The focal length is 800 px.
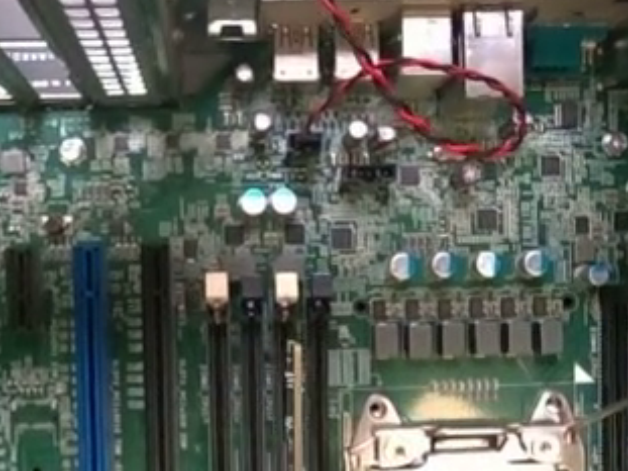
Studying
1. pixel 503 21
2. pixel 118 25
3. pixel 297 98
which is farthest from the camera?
pixel 297 98

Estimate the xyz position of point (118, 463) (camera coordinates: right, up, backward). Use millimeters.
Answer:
(-61, -72, -240)

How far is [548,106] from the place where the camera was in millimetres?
266

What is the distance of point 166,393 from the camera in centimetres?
23.6

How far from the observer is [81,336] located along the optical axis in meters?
0.235

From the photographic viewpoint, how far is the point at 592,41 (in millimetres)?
263

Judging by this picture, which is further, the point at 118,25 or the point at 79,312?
the point at 79,312

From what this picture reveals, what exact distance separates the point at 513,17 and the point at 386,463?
0.444ft

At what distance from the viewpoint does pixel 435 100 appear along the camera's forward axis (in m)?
0.260

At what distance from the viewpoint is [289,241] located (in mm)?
252

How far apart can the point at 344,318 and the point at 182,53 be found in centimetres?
9.5

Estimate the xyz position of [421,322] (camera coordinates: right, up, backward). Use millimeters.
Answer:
(33, -28, -252)

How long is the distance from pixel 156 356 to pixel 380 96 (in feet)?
0.352

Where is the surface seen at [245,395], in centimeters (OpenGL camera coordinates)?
(-2.1, -5.0, -24.4)

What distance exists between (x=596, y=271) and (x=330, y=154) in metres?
0.090

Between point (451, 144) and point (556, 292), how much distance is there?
0.058 metres

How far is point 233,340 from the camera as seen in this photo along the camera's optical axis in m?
0.245

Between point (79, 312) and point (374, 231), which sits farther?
point (374, 231)

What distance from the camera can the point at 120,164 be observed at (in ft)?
0.814

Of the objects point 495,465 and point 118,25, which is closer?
point 118,25

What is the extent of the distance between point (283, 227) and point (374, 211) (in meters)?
0.029

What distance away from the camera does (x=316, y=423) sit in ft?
0.804

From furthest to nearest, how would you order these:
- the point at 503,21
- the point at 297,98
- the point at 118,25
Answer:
1. the point at 297,98
2. the point at 503,21
3. the point at 118,25
